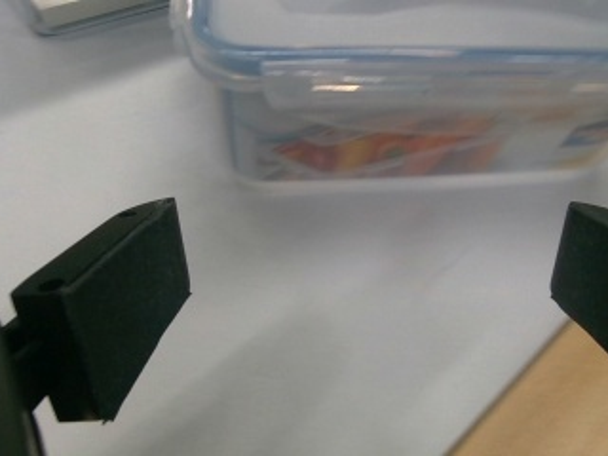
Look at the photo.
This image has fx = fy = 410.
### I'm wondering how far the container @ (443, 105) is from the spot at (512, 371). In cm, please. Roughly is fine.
Looks like 9cm.

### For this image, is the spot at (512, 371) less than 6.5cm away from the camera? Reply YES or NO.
NO

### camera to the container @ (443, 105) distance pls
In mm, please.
It's 131mm away.

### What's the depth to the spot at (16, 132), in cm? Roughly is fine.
The camera is 18cm from the spot at (16, 132).

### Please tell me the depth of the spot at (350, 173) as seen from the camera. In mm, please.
The depth is 175mm.

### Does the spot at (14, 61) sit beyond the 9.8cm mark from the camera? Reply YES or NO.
YES

